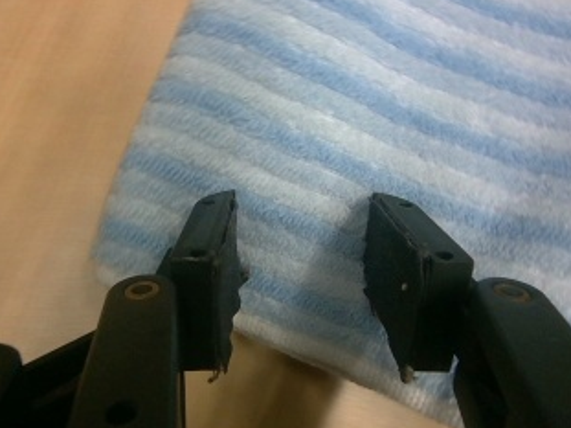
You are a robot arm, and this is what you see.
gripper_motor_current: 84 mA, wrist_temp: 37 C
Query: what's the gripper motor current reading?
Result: The gripper motor current is 84 mA.
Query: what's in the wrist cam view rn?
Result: A black two-fingered gripper is held open over a blue and white striped towel lying on a light brown wood-look surface.
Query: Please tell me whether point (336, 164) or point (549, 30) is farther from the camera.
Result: point (549, 30)
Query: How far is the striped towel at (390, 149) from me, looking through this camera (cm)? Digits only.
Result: 10.8
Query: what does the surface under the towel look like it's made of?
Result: It looks like light brown wood or a wood-look laminate.
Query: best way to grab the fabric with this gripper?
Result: Pinch a fold or edge gently
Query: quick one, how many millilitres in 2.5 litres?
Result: There are 2500 millilitres in 2.5 litres.
